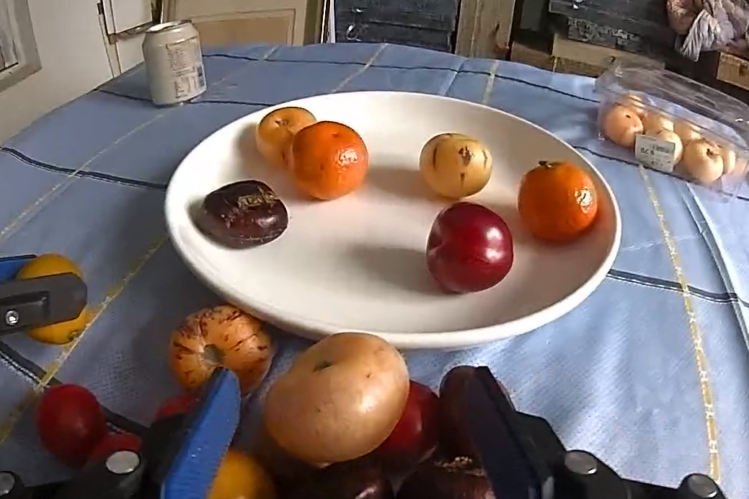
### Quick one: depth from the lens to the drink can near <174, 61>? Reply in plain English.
The distance between the lens and the drink can near <174, 61> is 16.1 in.

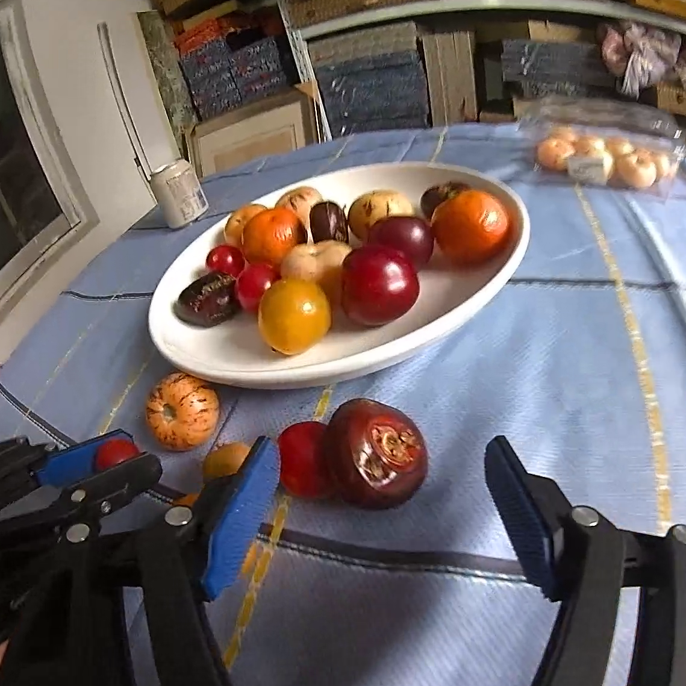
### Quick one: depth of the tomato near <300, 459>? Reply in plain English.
The distance between the lens and the tomato near <300, 459> is 5.2 in.

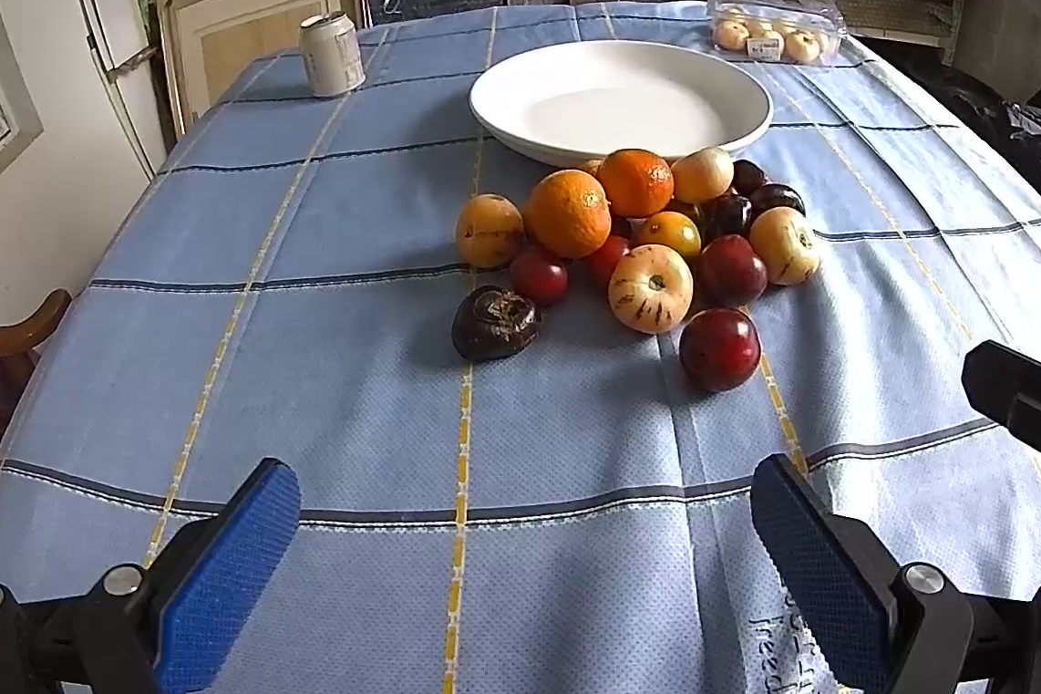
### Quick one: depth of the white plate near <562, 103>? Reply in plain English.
The distance between the lens and the white plate near <562, 103> is 19.6 in.

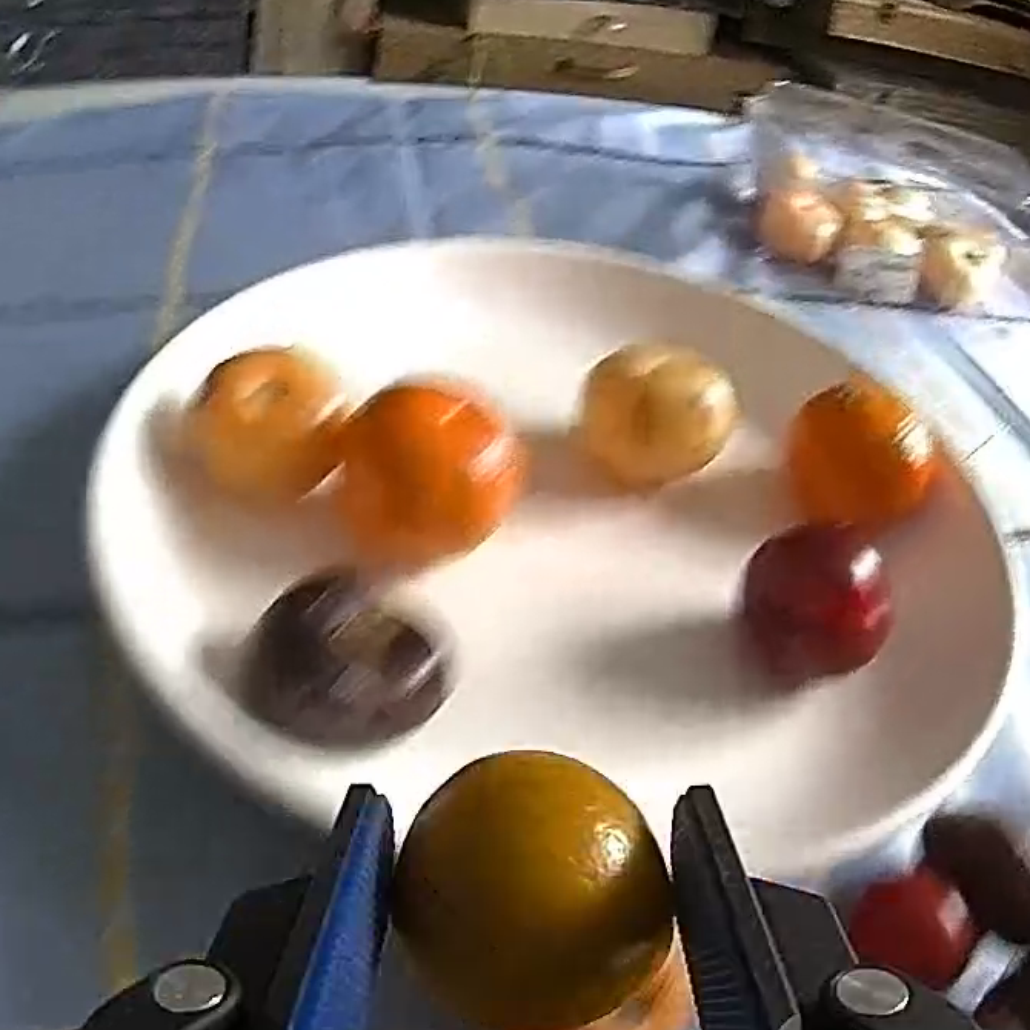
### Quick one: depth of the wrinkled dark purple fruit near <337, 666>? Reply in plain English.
The distance between the lens and the wrinkled dark purple fruit near <337, 666> is 7.7 in.

